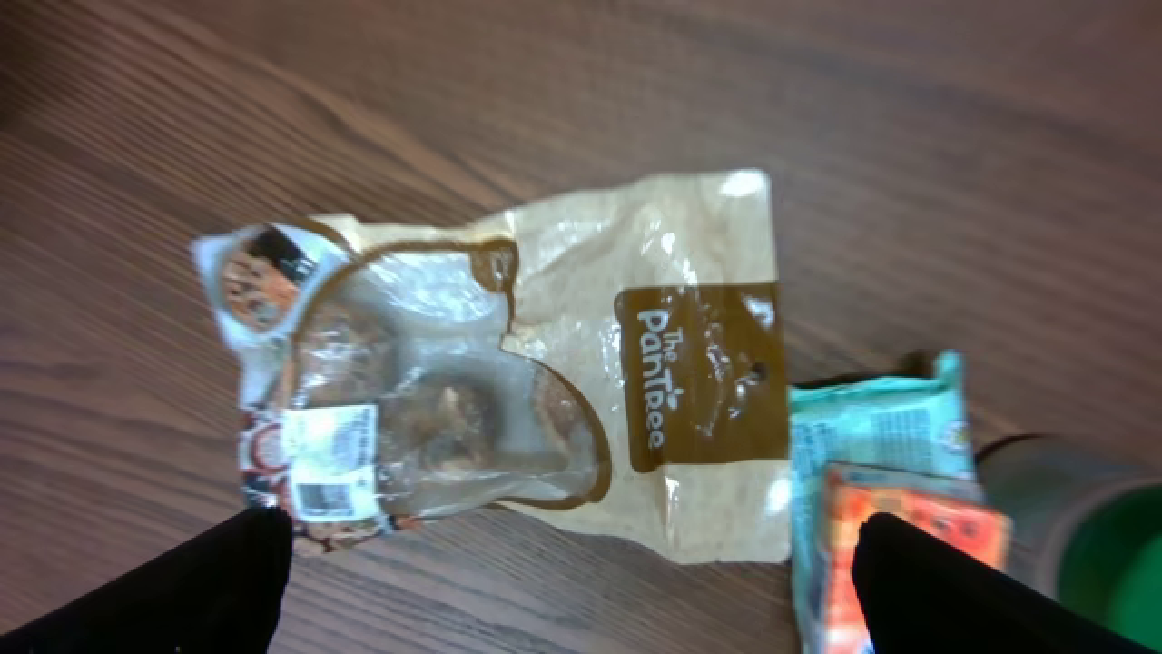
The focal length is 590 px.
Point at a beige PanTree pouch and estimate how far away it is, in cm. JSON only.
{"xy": [521, 360], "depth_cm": 23.5}
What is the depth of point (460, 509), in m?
0.247
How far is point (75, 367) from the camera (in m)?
0.278
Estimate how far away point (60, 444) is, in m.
0.281
